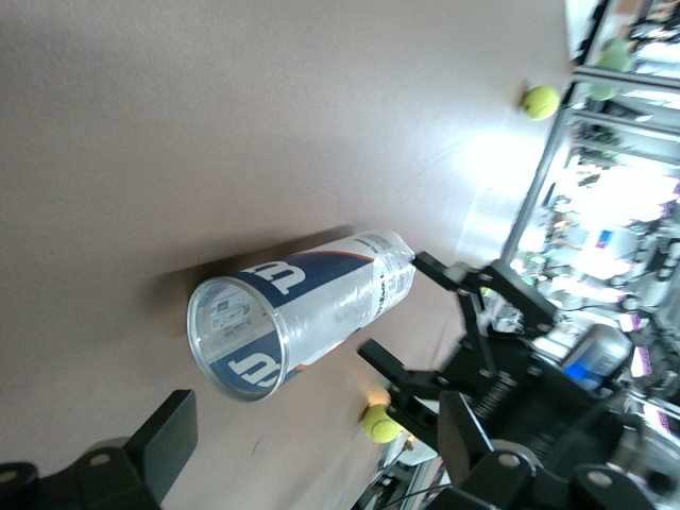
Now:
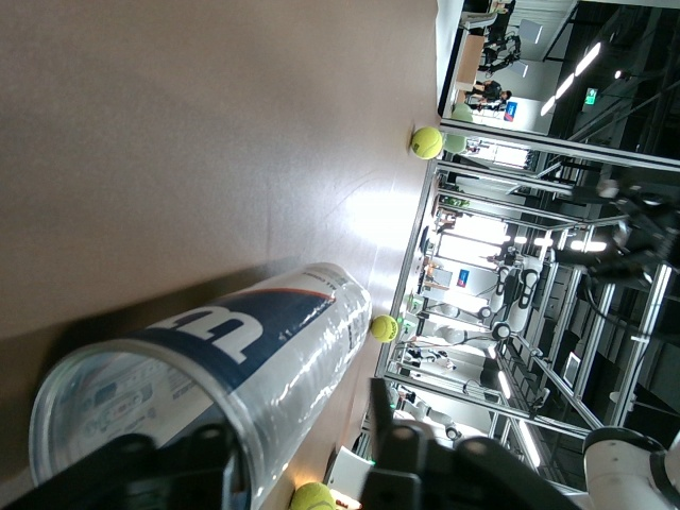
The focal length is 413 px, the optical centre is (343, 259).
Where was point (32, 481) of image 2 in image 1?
[188, 341]
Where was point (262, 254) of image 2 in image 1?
[334, 221]
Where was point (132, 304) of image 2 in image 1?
[240, 254]
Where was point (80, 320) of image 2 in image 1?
[213, 261]
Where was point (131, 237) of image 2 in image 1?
[240, 216]
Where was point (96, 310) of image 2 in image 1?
[221, 256]
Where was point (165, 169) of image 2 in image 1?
[260, 175]
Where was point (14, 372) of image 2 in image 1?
[184, 284]
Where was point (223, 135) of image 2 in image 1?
[301, 146]
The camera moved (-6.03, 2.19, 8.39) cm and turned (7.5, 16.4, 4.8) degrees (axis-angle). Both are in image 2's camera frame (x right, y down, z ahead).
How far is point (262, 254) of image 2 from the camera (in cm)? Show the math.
In image 1: (334, 221)
Lens distortion: small
With the camera's turn undone = (334, 221) rotated by (-7.5, -16.4, -4.8) degrees = (211, 281)
Shift in x = 211 - 262 = -51 px
Pixels from centre = 211 - 343 = -132 px
Depth = (focal length * move right - pixels from centre * move ahead) / shift = (413 * (-6.03) - (-132) * 8.39) / (-51) = (-2490.39 - (-1107.48)) / (-51) = -1382.91 / (-51) = 27.1 cm
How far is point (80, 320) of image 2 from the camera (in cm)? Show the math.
In image 1: (213, 261)
Lens distortion: small
With the camera's turn undone = (213, 261) rotated by (-7.5, -16.4, -4.8) degrees = (66, 338)
Shift in y = 338 - 320 = 18 px
Pixels from centre = 338 - 259 = 79 px
Depth = (focal length * move down - pixels from centre * move ahead) / shift = (413 * 2.19 - 79 * 8.39) / 18 = (904.47 - 662.81) / 18 = 241.66 / 18 = 13.4 cm
